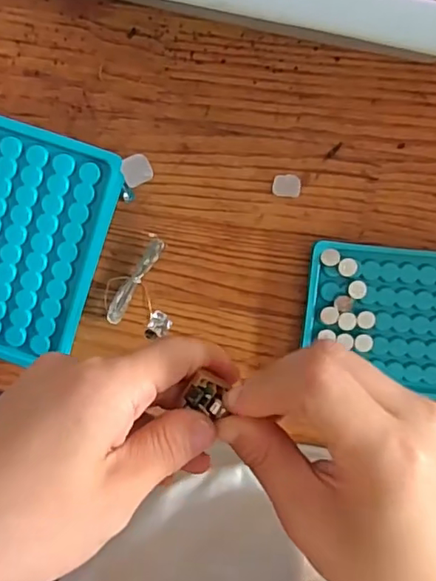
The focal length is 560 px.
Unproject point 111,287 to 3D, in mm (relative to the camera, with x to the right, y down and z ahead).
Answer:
(-71, -2, 362)

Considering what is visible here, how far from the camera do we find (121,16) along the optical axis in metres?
0.35

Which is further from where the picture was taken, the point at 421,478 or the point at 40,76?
the point at 40,76

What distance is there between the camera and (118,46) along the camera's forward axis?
348 millimetres

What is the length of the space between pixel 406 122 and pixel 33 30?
24.1cm

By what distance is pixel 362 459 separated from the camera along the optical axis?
176mm

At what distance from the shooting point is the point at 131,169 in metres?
0.35

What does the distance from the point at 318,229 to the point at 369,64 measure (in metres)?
0.10

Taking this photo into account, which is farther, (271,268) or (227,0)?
(271,268)

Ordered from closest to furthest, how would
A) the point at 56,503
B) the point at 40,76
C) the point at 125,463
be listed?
the point at 56,503
the point at 125,463
the point at 40,76

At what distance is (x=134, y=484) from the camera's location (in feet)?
0.59

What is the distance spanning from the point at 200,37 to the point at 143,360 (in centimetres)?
24.3

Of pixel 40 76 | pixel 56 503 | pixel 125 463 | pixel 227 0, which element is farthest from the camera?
pixel 40 76

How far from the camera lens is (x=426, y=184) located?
361mm

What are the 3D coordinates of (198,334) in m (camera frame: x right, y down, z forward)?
(-0.015, 0.029, 0.371)

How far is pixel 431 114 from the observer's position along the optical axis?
35.5cm

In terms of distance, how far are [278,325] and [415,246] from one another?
0.327 ft

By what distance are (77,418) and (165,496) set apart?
0.18m

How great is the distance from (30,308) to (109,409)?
165 millimetres

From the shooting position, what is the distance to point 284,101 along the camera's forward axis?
35.4 centimetres

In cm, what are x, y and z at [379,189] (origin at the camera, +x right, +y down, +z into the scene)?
(10.0, -6.4, 36.1)

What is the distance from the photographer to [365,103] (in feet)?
1.16

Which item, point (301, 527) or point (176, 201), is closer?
point (301, 527)
